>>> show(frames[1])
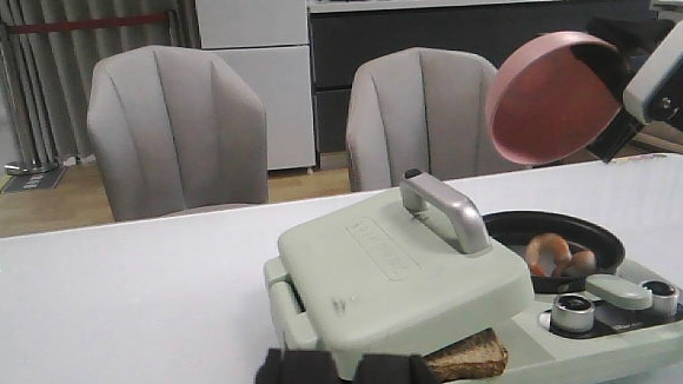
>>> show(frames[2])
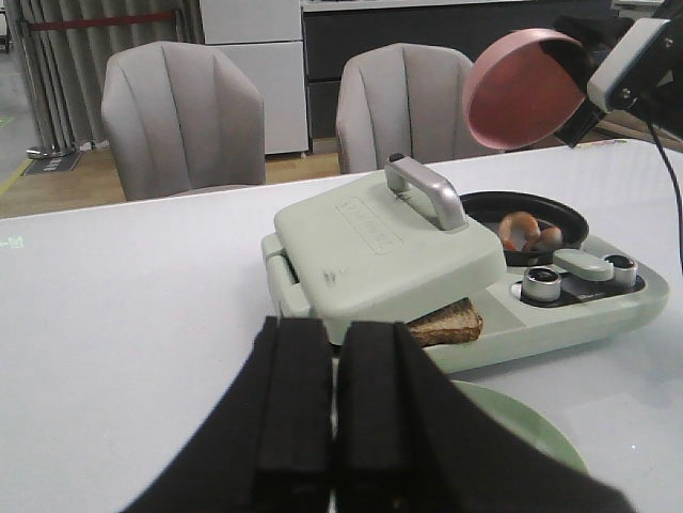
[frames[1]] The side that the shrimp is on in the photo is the right.
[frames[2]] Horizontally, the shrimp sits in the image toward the right.
